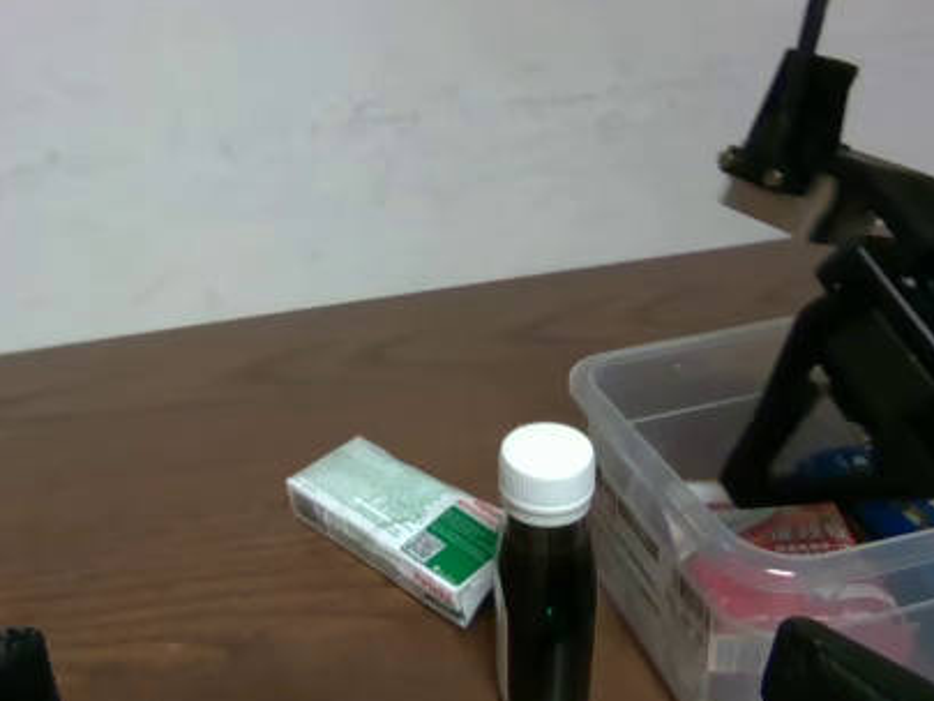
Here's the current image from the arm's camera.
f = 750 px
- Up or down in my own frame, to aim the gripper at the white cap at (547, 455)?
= down
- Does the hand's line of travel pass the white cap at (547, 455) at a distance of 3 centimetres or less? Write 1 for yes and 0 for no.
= 0
